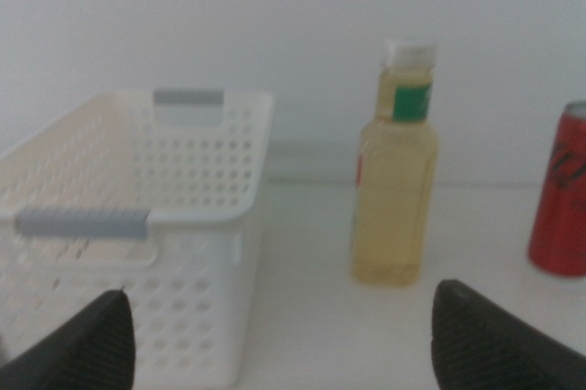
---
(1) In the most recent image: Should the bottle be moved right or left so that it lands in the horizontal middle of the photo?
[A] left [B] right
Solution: A
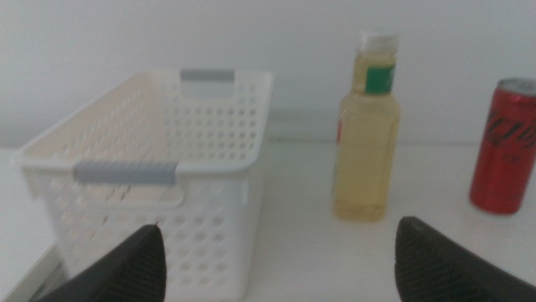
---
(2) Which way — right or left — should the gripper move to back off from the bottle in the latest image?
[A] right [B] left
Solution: B
